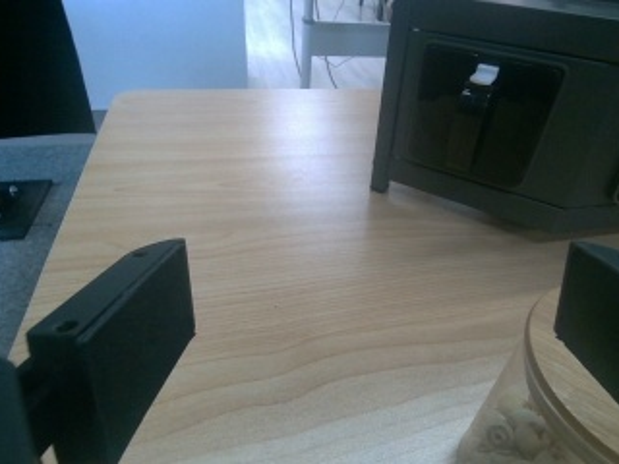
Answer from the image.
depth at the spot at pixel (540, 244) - 29.2 centimeters
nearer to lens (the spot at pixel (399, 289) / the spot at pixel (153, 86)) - The spot at pixel (399, 289)
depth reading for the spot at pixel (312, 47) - 179.7 centimeters
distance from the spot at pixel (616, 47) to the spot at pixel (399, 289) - 17.4 centimeters
